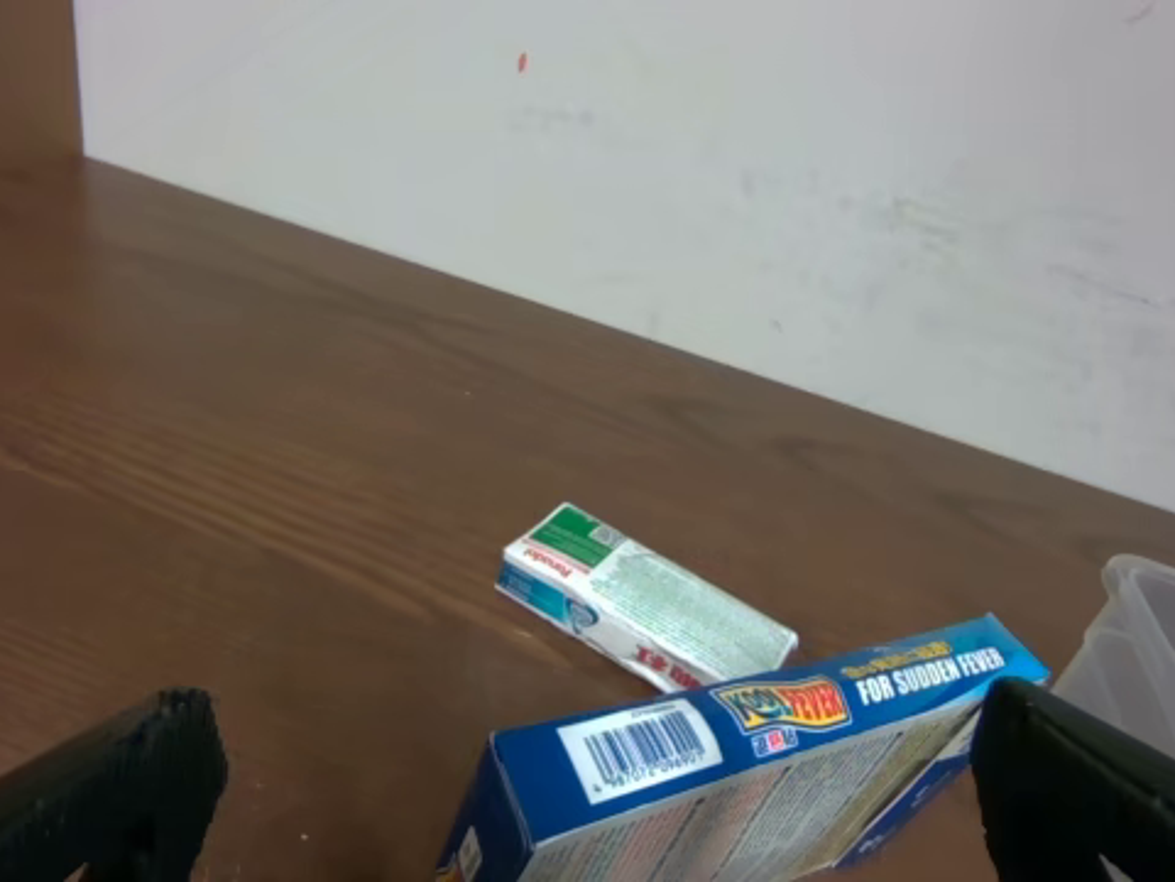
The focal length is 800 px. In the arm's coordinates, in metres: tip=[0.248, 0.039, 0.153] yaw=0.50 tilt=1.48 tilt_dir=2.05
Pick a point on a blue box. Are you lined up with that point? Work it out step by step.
Blue box: pixel (772, 760)
Going straight down, the gripper lands: below the image
Offset right in the image ≈ 0.064 m
Offset up in the image ≈ 0.052 m
Image right, in the arm's axes = (cos(yaw), sin(yaw)) = (cos(0.50), sin(0.50)) = (0.878, 0.479)
Image up, in the arm's axes = (-sin(yaw), cos(yaw)) = (-0.479, 0.878)
Move = offset right · image right + offset up · image up = 0.064 · (0.878, 0.479) + 0.052 · (-0.479, 0.878) = (0.031, 0.076) m
Goal = tip + move = (0.248, 0.039) + (0.031, 0.076) = (0.279, 0.115) m
Distance to move = √(0.031² + 0.076²) = 0.082 m
Lined up (within 0.02 m)? 0.082 ≥ 0.02, so no
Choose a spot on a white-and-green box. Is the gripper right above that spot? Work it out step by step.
White-and-green box: pixel (645, 601)
Going straight down, the gripper lands: below the image
Offset right in the image ≈ 0.065 m
Offset up in the image ≈ 0.181 m
Image right, in the arm's axes = (cos(yaw), sin(yaw)) = (cos(0.50), sin(0.50)) = (0.878, 0.479)
Image up, in the arm's axes = (-sin(yaw), cos(yaw)) = (-0.479, 0.878)
Move = offset right · image right + offset up · image up = 0.065 · (0.878, 0.479) + 0.181 · (-0.479, 0.878) = (-0.030, 0.190) m
Goal = tip + move = (0.248, 0.039) + (-0.030, 0.190) = (0.218, 0.229) m
Distance to move = √((-0.030)² + 0.190²) = 0.192 m
Lined up (within 0.02 m)? 0.192 ≥ 0.02, so no
